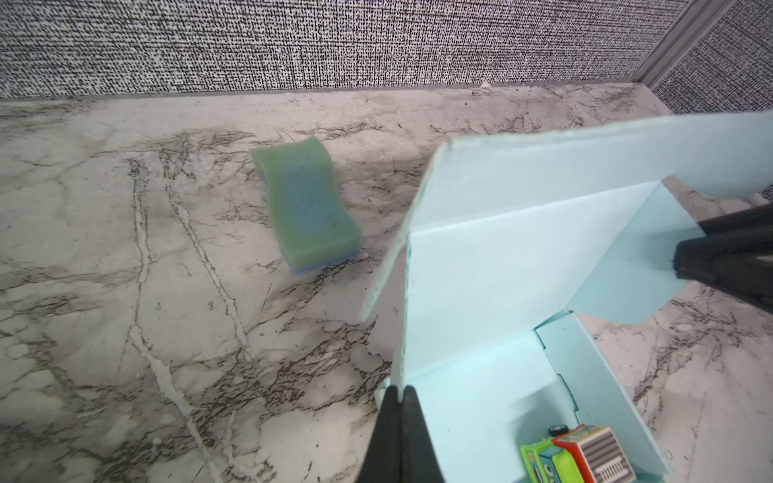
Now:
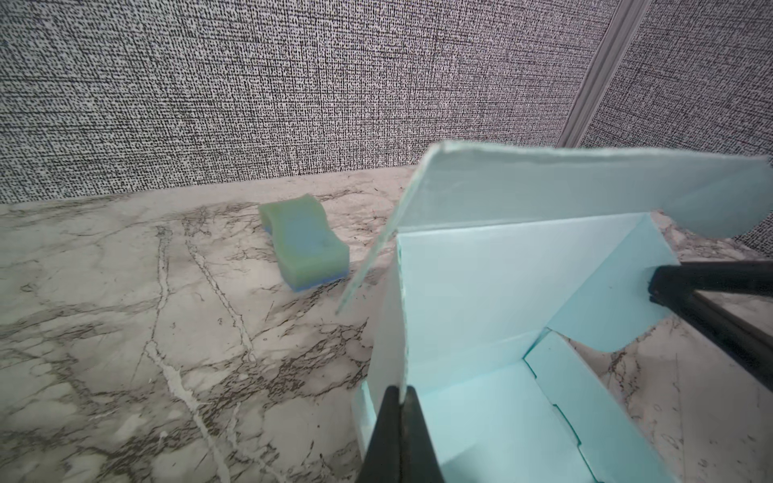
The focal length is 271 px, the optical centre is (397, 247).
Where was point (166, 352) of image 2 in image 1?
[153, 341]
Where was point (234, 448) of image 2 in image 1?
[230, 463]
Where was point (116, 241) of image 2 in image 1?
[80, 179]
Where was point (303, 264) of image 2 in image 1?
[305, 250]
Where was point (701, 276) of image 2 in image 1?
moved
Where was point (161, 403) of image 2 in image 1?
[152, 405]
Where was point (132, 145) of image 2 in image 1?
[79, 27]
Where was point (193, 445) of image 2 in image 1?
[188, 456]
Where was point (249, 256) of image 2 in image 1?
[243, 216]
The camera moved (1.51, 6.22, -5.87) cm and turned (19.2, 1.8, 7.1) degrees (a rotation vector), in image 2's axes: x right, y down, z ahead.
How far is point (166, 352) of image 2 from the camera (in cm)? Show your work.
Same point in image 1: (153, 341)
Lens distortion: small
With the camera's turn undone = (153, 341) rotated by (-19.2, -1.8, -7.1) degrees = (100, 509)
Parallax in y = 509 − 352 = 157 px
Pixels from centre = 509 − 247 = 262 px
Depth = (focal length × move down − pixels from centre × move ahead) ÷ parallax = (271 × 6.22 − 262 × (-5.87)) ÷ 157 = (1685.62 − (-1537.94)) ÷ 157 = 3223.56 ÷ 157 = 20.5 cm
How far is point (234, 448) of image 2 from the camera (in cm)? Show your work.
Same point in image 1: (230, 463)
Lens distortion: small, but non-square pixels can throw off triangulation
Depth by eye ≈ 16.7 cm
